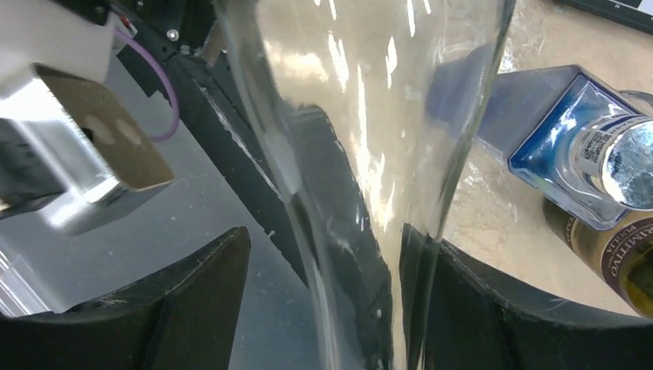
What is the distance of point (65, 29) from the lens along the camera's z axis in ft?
0.350

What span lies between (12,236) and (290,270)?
1.464 feet

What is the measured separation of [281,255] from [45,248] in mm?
377

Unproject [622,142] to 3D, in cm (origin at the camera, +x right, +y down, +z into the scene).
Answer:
(10.5, -1.5, 13.2)

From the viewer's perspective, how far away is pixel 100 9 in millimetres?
117

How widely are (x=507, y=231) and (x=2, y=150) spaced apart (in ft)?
1.554

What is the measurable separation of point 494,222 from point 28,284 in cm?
70.5

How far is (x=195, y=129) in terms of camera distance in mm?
489

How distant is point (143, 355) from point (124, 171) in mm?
53

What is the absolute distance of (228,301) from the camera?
123mm

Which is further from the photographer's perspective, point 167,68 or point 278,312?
point 278,312

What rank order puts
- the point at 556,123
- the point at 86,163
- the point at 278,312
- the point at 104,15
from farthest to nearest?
the point at 278,312 > the point at 556,123 > the point at 104,15 > the point at 86,163

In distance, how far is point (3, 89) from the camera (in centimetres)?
9.2

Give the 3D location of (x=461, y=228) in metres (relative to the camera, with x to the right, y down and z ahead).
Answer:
(0.166, 0.054, 0.464)

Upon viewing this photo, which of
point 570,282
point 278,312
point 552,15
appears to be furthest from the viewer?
point 278,312

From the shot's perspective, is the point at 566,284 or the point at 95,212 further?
the point at 566,284

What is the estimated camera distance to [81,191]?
9.6 centimetres

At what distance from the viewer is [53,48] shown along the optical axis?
0.103 metres

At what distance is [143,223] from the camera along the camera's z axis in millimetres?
537

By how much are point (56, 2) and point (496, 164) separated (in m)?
0.431

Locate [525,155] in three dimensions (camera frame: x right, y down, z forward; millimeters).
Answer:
(93, -14, 174)

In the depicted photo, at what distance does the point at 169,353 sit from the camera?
0.272ft
